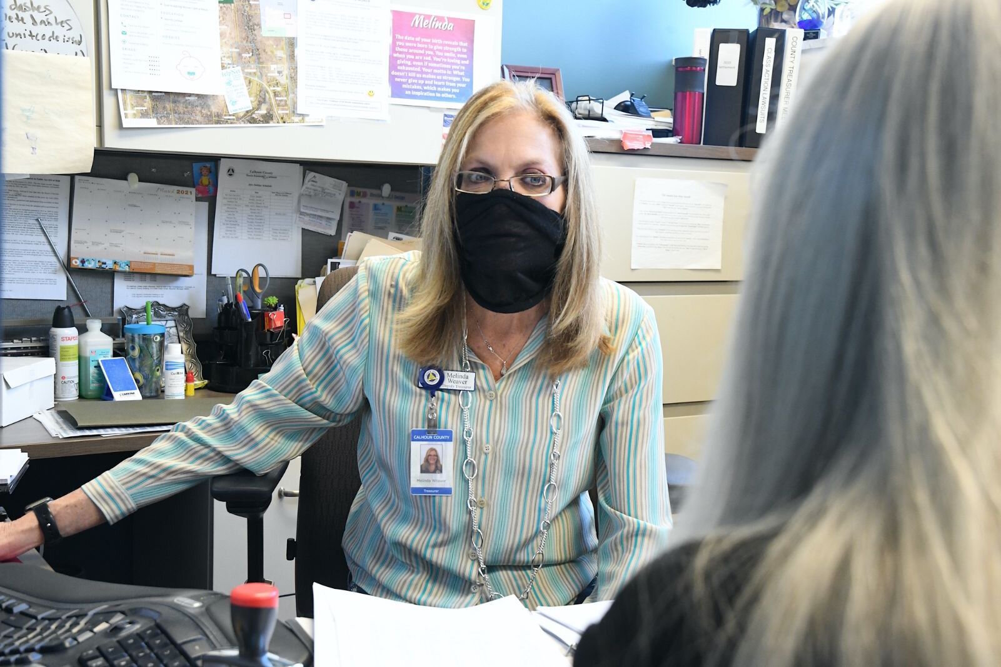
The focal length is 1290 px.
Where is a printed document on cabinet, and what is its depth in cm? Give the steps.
Position in the image: (257, 219)
Edges: (257, 160), (271, 276)
Size in pixels = √((271 − 257)² + (276 − 160)²) = 117 px
Physical size ≈ 24.5 cm
Distance = focal length × physical size / size in pixels = 1290 × 24.5 / 117 = 270.1 cm
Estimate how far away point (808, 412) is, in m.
1.159
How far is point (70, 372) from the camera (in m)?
2.413
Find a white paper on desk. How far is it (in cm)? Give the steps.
Position in the image: (73, 432)
Edges: (32, 416), (172, 427)
Size in pixels = √((172 − 32)² + (427 − 416)²) = 140 px
Physical size ≈ 24.1 cm
Distance = focal length × physical size / size in pixels = 1290 × 24.1 / 140 = 222.1 cm
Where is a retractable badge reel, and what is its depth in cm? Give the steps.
Position in the image: (431, 444)
Edges: (431, 367), (431, 495)
Size in pixels = 495 − 367 = 128 px
Physical size ≈ 18.4 cm
Distance = focal length × physical size / size in pixels = 1290 × 18.4 / 128 = 185.4 cm
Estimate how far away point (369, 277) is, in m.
1.965
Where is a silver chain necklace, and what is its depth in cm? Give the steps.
Position in the image: (472, 475)
Edges: (464, 314), (519, 599)
Size in pixels = √((519 − 464)² + (599 − 314)²) = 290 px
Physical size ≈ 41.8 cm
Distance = focal length × physical size / size in pixels = 1290 × 41.8 / 290 = 185.9 cm
